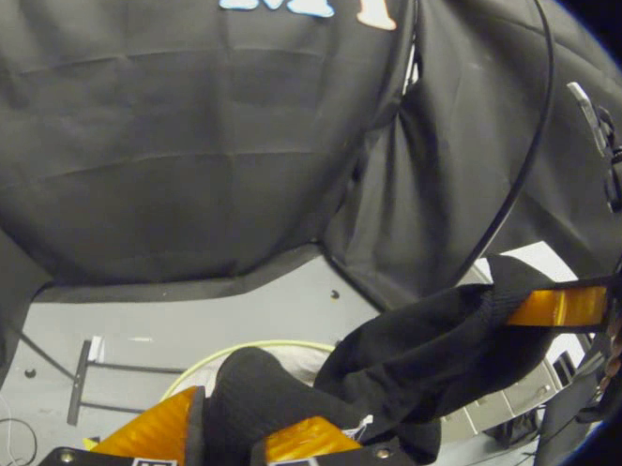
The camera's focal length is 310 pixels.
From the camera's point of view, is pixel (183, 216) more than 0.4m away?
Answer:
yes
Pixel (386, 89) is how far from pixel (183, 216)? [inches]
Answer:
about 39.5in
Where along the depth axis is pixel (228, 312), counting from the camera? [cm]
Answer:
about 107.2cm
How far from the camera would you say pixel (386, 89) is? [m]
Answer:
about 1.095m
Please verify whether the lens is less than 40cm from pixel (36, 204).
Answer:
no
